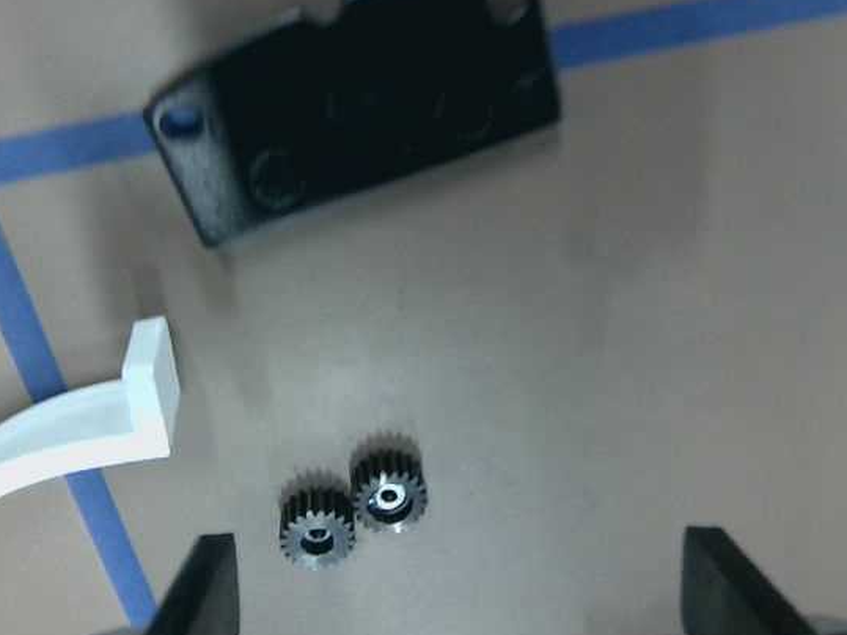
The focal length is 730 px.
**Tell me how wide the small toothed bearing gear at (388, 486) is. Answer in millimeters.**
21 millimeters.

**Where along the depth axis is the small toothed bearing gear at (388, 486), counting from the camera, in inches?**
8.0 inches.

